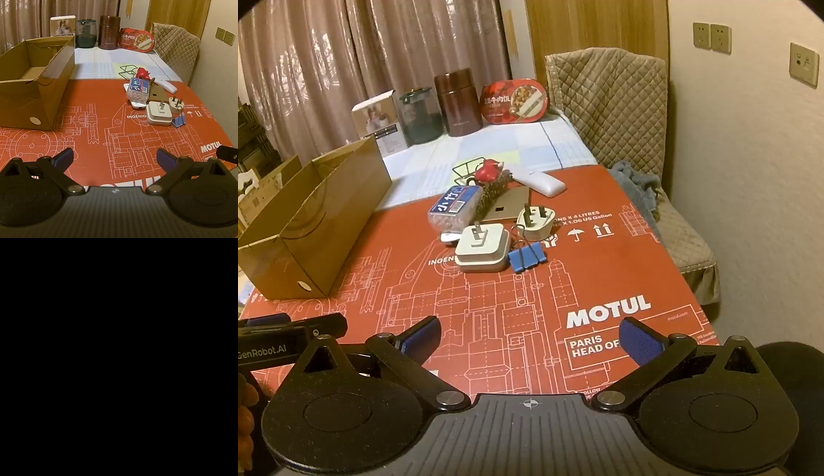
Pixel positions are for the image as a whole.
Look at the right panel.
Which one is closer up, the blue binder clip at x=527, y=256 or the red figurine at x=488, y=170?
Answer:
The blue binder clip.
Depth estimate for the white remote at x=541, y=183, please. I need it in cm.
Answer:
Approximately 43.8 cm.
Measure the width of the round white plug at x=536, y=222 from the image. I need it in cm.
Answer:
Approximately 4.8 cm.
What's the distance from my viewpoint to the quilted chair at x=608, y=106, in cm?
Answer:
Approximately 76.5 cm.
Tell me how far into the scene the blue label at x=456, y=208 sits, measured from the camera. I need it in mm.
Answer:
Approximately 361 mm.
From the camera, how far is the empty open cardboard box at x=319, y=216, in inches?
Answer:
Approximately 12.9 in.
